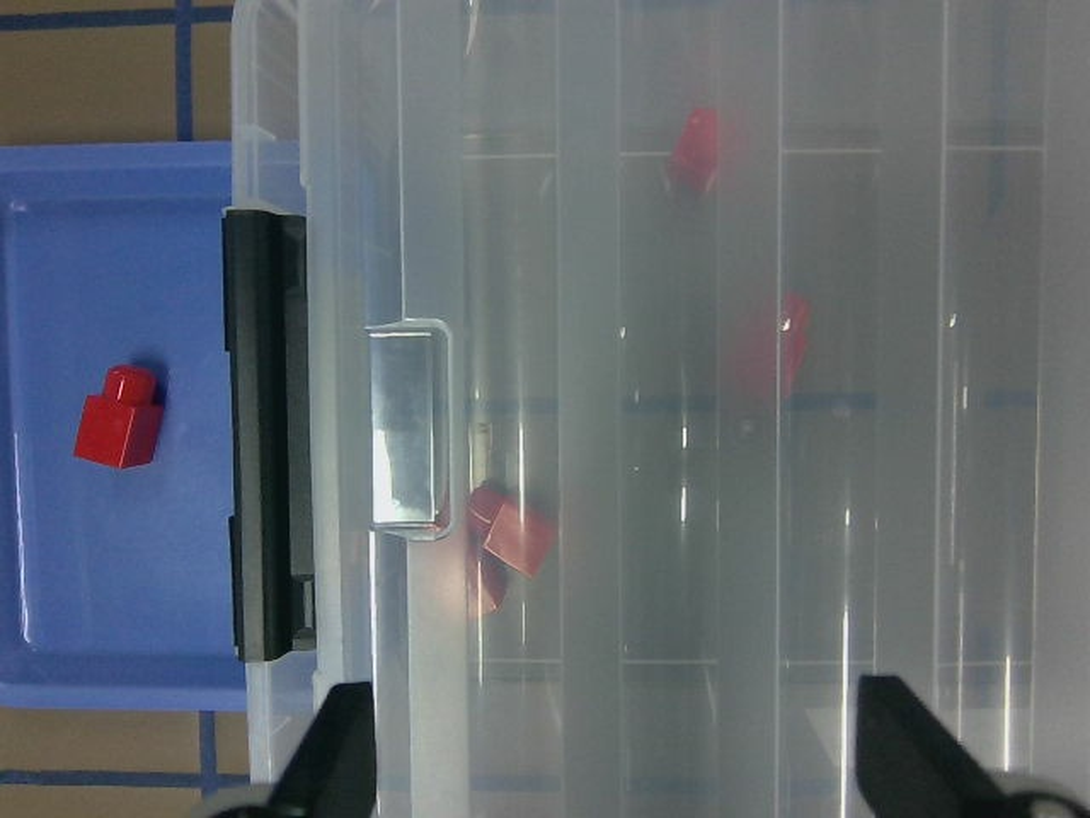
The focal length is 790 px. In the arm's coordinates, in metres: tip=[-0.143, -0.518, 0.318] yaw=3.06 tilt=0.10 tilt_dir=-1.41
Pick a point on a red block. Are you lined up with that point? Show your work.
Red block: at (120, 425)
Spot straight below the gripper: (589, 501)
Gap right in the picture ~ -0.267 m
Gap up in the picture ~ 0.053 m
Picture right, in the arm's axes = (cos(yaw), sin(yaw)) = (cos(3.06), sin(3.06)) = (-0.997, 0.082)
Picture up, in the arm's axes = (-sin(yaw), cos(yaw)) = (-0.082, -0.997)
Move = gap right * picture right + gap up * picture up = -0.267 * (-0.997, 0.082) + 0.053 * (-0.082, -0.997) = (0.262, -0.075) m
Goal = tip + move = (-0.143, -0.518) + (0.262, -0.075) = (0.119, -0.593) m
Length of the move = sqrt(0.262**2 + (-0.075)**2) = 0.273 m
Lined up (within 0.02 m)? 0.273 >= 0.02, so no
